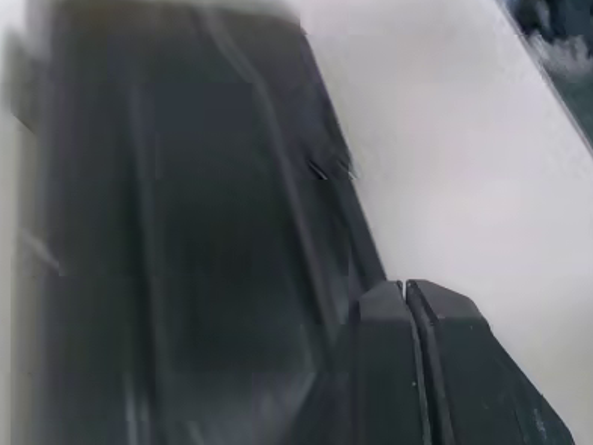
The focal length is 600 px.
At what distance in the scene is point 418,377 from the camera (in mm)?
63

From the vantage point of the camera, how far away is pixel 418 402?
0.060m

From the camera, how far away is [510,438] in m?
0.059

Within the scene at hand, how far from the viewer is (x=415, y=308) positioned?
0.247ft

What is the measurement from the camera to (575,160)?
0.231 meters

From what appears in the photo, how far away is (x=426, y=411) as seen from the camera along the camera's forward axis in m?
0.059

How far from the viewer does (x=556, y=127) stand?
24.0 cm
